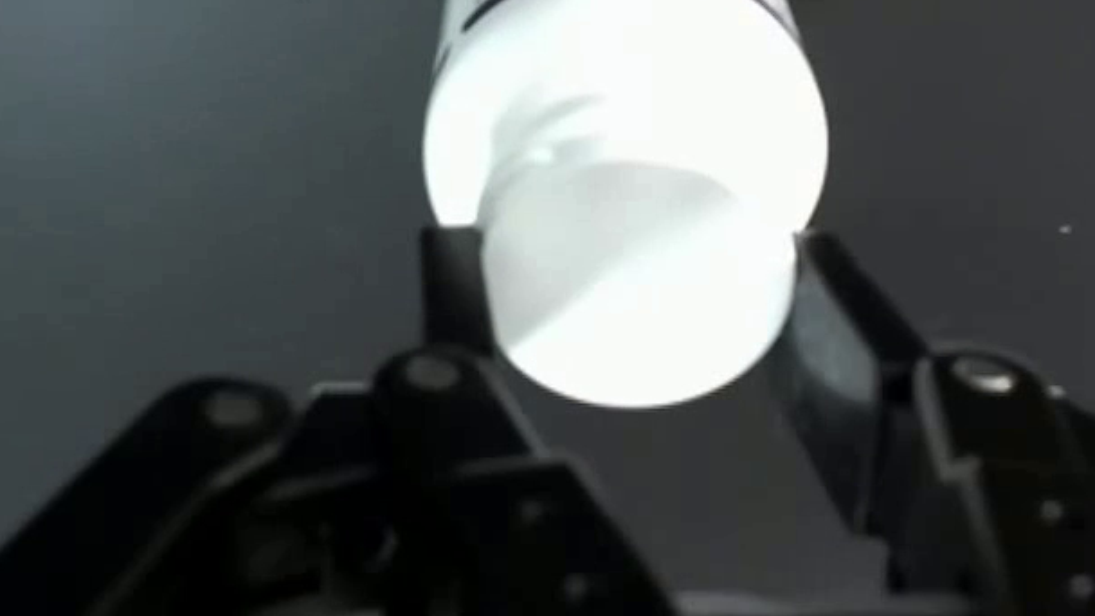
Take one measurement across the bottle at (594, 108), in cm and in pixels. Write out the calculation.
True span ≈ 5.2 cm
Opposite edges: (432, 83), (827, 144)
Apparent span = √((827 − 432)² + (144 − 83)²) = 400 px
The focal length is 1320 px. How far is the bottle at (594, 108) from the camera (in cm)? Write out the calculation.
Distance = focal length × true span ÷ apparent span = 1320 × 5.2 ÷ 400 = 17.2 cm
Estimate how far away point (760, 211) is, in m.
0.158
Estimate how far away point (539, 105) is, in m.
0.167
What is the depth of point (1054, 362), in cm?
30.3
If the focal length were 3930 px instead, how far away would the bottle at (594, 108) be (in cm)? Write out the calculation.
Distance = focal length × true span ÷ apparent span = 3930 × 5.2 ÷ 400 = 51.1 cm
